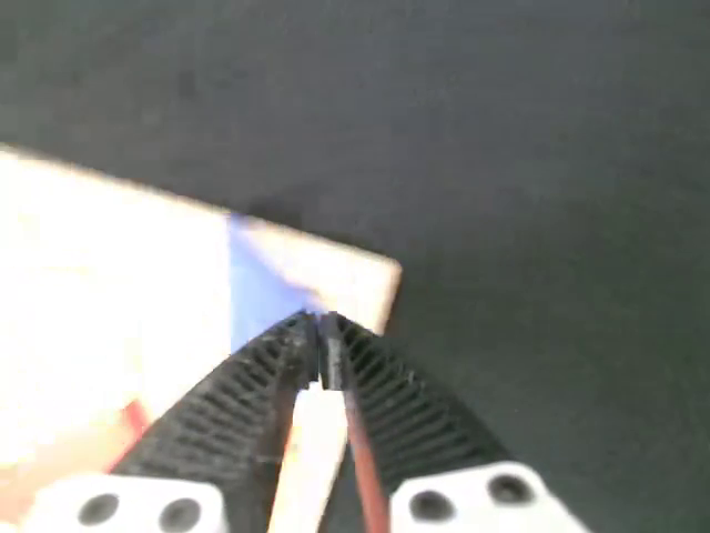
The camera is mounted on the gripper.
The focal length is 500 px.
### Estimate the distance between the camera and the spot at pixel (58, 294).
1: 6 inches
2: 12 inches
1

### Of the spot at pixel (551, 370) and the spot at pixel (254, 396), which sits deeper in the scene?
1: the spot at pixel (551, 370)
2: the spot at pixel (254, 396)
1

### what depth is the spot at pixel (192, 222) at
1: 5 inches
2: 3 inches
1

